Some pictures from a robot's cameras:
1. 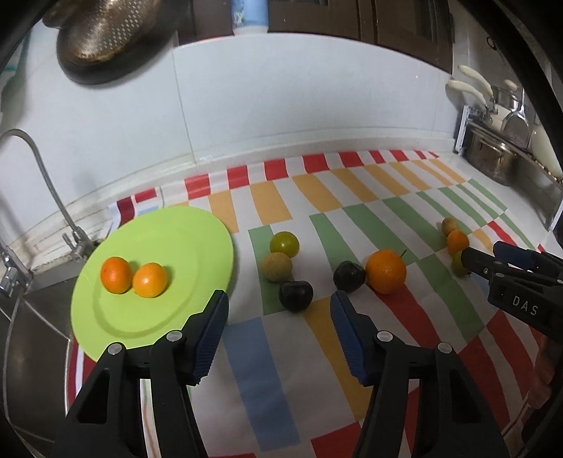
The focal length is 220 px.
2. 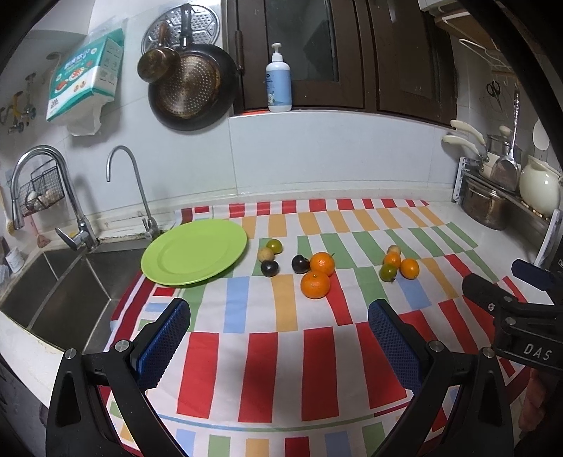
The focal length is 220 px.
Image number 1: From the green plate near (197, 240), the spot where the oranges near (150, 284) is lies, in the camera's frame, 29 mm left, 42 mm down and 59 mm back.
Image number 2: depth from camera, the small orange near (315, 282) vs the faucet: closer
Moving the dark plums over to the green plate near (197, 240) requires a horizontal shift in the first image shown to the left.
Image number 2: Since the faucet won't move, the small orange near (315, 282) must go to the left in the image to meet it.
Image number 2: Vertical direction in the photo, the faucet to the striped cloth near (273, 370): down.
